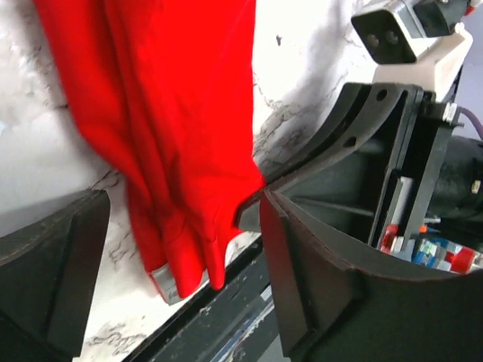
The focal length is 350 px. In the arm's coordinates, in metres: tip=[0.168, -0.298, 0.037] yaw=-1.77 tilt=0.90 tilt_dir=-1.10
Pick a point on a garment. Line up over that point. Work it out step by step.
Garment: at (164, 25)
Where the gripper would land: (172, 194)
Error right in the picture ≈ -0.002 m
Error up in the picture ≈ 0.069 m
Picture right, in the arm's axes = (cos(yaw), sin(yaw)) = (cos(-1.77), sin(-1.77)) = (-0.198, -0.980)
Picture up, in the arm's axes = (-sin(yaw), cos(yaw)) = (0.980, -0.198)
Move = error right × picture right + error up × picture up = -0.002 × (-0.198, -0.980) + 0.069 × (0.980, -0.198) = (0.068, -0.012) m
New position = tip + move = (0.168, -0.298) + (0.068, -0.012) = (0.236, -0.310) m
Distance to move = √(0.068² + (-0.012)²) = 0.069 m
Lined up already (within 0.02 m)? 0.069 ≥ 0.02, so no
